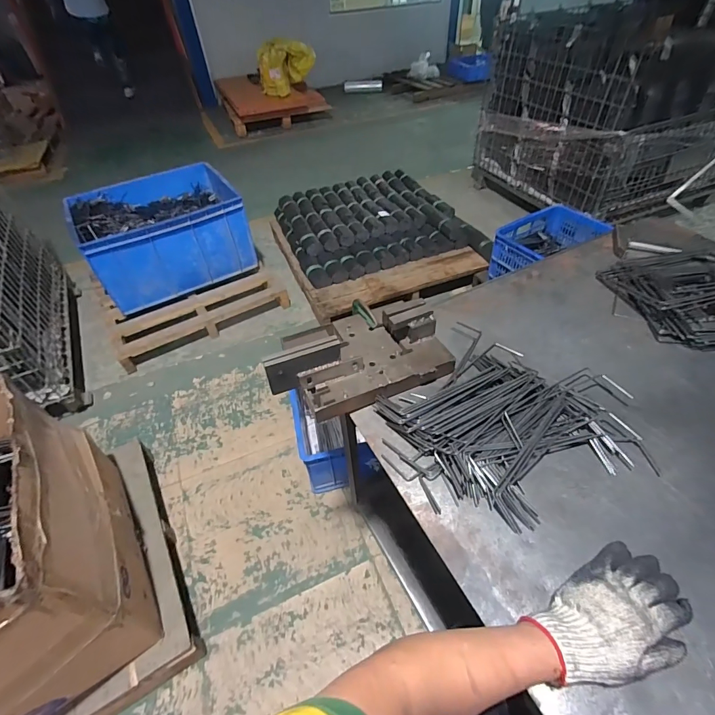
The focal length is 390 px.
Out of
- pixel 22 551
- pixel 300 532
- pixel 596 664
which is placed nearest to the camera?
pixel 596 664

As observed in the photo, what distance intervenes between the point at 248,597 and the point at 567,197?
7.721ft

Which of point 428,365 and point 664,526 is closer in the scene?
point 664,526

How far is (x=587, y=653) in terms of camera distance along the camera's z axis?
1.247 feet

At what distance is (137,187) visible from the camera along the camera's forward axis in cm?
199.6

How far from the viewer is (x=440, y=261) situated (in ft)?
6.586

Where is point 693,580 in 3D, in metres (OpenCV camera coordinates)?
(0.386, 0.256, 0.449)

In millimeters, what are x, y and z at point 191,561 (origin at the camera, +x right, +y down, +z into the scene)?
(-496, 609, 1167)

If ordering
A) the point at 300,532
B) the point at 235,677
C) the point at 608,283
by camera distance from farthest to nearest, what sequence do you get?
the point at 300,532
the point at 235,677
the point at 608,283

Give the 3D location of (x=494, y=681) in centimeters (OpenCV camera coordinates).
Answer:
(11.8, 28.0, 33.9)

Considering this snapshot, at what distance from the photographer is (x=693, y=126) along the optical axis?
1.942m

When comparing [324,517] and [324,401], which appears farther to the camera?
[324,517]

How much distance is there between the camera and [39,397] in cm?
144.2

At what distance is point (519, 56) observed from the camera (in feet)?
6.995

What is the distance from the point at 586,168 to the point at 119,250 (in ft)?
7.340

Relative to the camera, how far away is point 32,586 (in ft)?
2.001

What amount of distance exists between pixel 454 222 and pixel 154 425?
1678 millimetres

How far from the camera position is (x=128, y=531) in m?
1.021

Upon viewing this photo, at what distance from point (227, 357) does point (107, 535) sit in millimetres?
1002

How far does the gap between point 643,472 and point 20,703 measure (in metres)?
1.131

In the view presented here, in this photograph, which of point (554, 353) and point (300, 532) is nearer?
point (554, 353)

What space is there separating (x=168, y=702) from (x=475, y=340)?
1.131 metres

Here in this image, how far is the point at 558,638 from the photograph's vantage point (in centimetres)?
38.5
